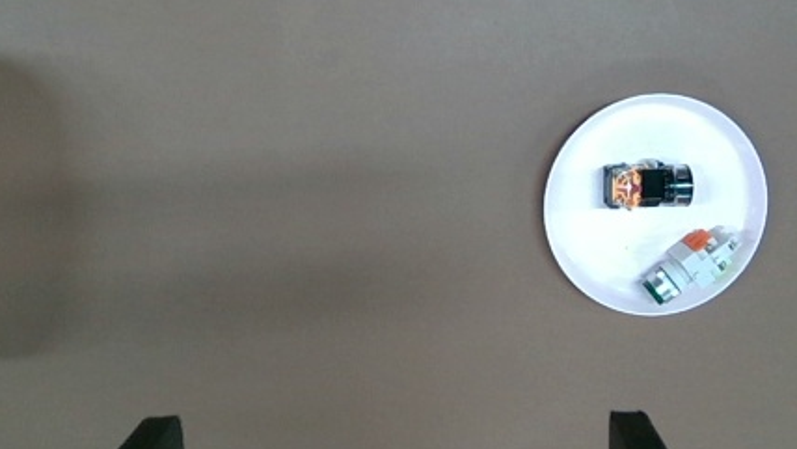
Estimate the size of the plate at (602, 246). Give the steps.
Physical size ≈ 18.4 cm
Edges: (544, 205), (766, 205)
Size in the image = 766 - 544 = 222 px
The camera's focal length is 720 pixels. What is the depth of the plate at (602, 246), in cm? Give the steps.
Distance from the camera = focal length × physical size / size in the image = 720 × 18.4 / 222 = 59.7 cm
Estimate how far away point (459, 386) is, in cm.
62.5
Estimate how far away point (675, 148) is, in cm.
59.6
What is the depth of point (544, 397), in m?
0.627
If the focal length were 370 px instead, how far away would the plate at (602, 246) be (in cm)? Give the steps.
Distance from the camera = focal length × physical size / size in the image = 370 × 18.4 / 222 = 30.7 cm
